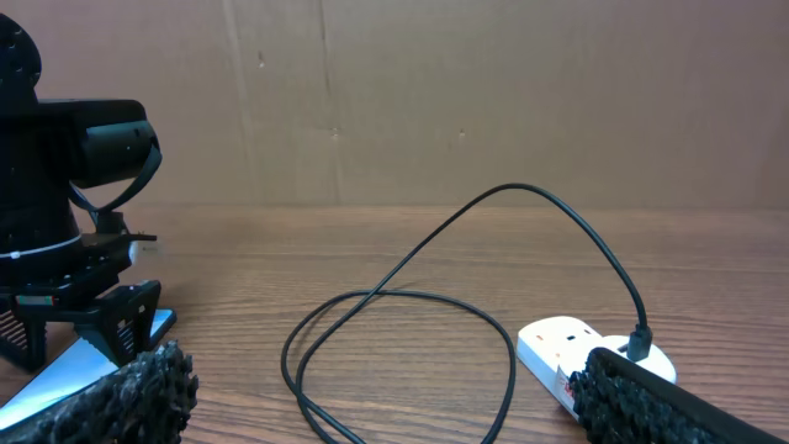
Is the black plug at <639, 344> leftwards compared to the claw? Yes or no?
No
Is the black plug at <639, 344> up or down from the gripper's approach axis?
Down
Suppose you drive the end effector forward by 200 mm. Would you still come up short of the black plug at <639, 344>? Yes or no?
No
